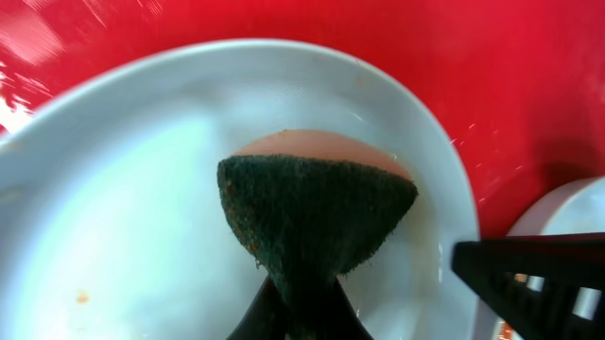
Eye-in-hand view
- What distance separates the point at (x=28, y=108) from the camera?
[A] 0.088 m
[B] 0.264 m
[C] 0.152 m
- [A]
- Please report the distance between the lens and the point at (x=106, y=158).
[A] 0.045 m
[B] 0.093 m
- [B]
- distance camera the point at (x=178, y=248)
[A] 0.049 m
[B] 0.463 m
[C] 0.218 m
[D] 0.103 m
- [D]
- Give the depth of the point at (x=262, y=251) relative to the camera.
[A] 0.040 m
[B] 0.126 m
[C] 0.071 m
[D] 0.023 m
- [C]
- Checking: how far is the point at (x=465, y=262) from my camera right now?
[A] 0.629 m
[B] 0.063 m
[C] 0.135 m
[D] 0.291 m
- [C]
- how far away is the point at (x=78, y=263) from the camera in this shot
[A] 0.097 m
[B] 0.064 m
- [A]
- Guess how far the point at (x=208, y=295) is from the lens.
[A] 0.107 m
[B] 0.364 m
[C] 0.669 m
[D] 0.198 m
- [A]
